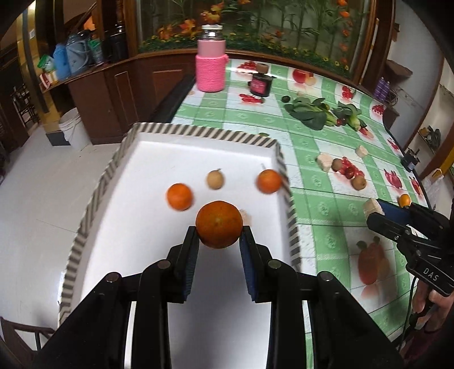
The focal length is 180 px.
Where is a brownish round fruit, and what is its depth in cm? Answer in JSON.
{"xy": [215, 179], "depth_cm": 21.4}
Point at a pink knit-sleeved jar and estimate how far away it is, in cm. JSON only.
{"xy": [211, 67], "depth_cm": 35.8}
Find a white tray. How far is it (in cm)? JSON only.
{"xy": [159, 159], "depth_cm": 24.7}
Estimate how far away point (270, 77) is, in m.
0.402
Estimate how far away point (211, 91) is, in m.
0.418
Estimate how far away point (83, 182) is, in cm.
112.1
